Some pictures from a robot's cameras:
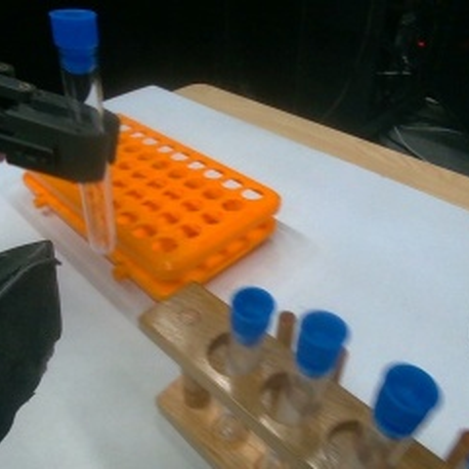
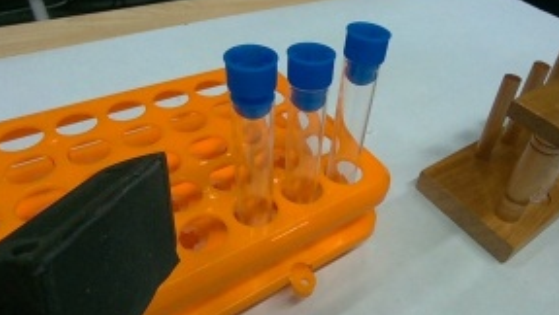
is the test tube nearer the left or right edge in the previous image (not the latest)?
Left.
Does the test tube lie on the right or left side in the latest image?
Right.
